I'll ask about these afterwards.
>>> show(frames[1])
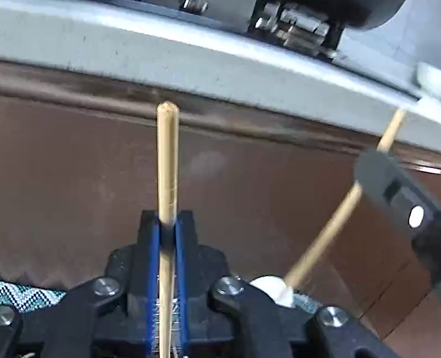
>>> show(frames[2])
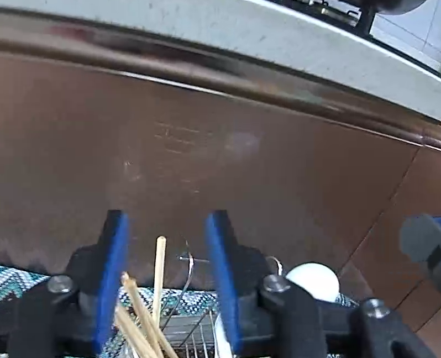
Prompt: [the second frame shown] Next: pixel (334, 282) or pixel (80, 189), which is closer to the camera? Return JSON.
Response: {"estimate": "pixel (334, 282)"}

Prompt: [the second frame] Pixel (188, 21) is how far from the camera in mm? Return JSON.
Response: {"estimate_mm": 220}

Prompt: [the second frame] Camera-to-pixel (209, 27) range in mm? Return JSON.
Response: {"estimate_mm": 227}

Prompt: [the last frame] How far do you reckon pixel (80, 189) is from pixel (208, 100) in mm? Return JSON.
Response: {"estimate_mm": 143}

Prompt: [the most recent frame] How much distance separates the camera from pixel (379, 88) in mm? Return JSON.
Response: {"estimate_mm": 289}

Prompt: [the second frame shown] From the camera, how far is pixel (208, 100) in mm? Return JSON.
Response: {"estimate_mm": 268}

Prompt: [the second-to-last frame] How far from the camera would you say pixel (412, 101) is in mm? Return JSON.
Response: {"estimate_mm": 443}

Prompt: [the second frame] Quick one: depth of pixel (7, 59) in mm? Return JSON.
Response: {"estimate_mm": 209}

